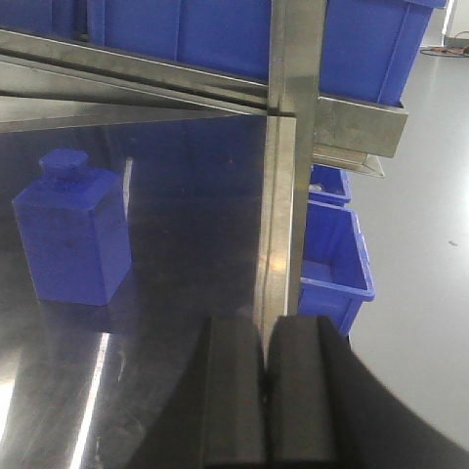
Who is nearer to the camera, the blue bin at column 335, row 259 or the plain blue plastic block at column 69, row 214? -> the plain blue plastic block
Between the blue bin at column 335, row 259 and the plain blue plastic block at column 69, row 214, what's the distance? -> ~111.0 centimeters
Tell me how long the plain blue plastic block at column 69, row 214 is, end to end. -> ~9.5 centimeters
